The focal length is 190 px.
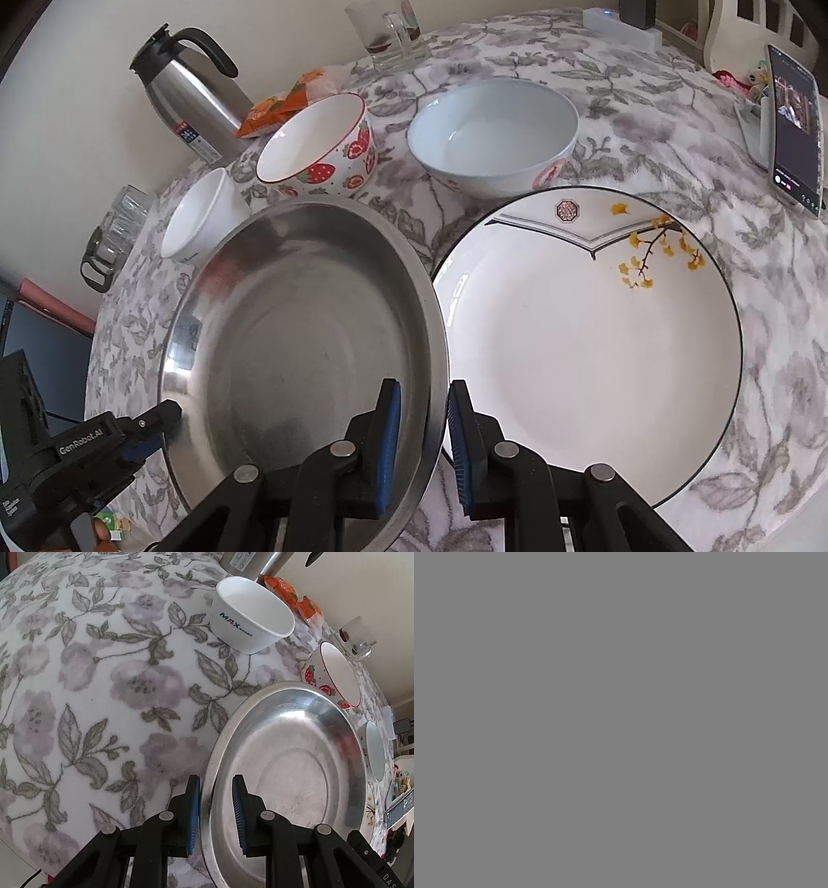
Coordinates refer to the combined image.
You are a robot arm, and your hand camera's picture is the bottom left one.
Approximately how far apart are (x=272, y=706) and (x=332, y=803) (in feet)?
0.492

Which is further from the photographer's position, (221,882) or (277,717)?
(277,717)

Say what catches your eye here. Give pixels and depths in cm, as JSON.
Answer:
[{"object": "steel plate", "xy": [291, 754], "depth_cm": 17.7}, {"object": "small white bowl", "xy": [251, 613], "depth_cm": 25.9}, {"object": "strawberry bowl", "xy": [333, 675], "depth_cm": 27.7}]

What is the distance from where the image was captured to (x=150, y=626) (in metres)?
0.202

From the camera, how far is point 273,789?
0.160 m

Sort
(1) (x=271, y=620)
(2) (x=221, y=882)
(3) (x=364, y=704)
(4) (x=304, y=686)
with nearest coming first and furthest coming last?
(2) (x=221, y=882)
(4) (x=304, y=686)
(1) (x=271, y=620)
(3) (x=364, y=704)

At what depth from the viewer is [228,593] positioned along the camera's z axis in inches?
8.67

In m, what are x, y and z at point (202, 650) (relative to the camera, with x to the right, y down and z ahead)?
(-0.006, -0.084, 0.216)

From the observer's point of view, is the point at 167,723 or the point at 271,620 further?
the point at 271,620

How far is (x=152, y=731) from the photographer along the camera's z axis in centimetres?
16.8

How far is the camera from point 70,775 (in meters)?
0.129

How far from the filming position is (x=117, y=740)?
154mm

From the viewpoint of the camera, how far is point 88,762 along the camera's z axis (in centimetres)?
13.9

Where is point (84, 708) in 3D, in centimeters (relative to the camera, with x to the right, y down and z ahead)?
(-11.6, -1.3, 15.1)

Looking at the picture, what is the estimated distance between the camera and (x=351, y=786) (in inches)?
7.14

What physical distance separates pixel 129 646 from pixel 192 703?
0.321ft

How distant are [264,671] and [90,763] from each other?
23.3cm

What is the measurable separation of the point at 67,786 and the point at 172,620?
8.70 inches
